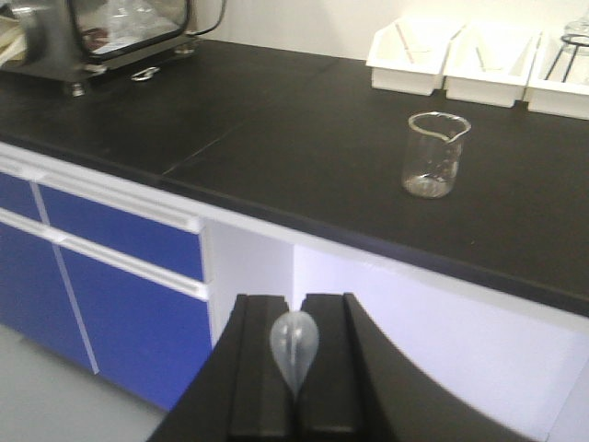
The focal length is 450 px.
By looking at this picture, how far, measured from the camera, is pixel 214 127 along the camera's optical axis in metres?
0.83

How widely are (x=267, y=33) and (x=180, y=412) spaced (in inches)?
52.87

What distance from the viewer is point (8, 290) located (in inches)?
45.50

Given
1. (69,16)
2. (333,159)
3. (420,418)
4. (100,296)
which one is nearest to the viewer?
(420,418)

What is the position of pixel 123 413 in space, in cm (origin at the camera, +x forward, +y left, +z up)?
(115.8, 43.3, -52.3)

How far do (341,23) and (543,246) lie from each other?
86.4 centimetres

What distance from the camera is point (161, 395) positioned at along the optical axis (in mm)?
1047

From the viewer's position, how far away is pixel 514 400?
1.01 meters

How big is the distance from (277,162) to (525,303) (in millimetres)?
393

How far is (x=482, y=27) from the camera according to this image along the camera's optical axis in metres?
1.06

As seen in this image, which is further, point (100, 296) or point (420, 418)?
point (100, 296)

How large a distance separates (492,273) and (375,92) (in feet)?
1.95

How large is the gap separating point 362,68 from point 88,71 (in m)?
0.63

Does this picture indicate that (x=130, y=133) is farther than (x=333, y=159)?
Yes

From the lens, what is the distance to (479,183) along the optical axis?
66.1 centimetres

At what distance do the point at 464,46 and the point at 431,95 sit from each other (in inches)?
4.54

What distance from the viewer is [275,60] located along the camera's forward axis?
1.21m

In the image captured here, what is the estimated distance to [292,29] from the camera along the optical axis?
1.27 meters

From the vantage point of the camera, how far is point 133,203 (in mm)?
756

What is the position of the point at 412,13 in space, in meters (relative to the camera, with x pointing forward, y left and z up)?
(1.114, -0.286, 0.471)

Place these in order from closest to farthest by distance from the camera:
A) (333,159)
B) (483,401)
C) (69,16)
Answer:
(333,159) < (69,16) < (483,401)

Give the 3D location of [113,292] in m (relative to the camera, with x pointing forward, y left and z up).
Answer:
(0.929, 0.369, -0.174)

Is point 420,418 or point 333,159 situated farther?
point 333,159
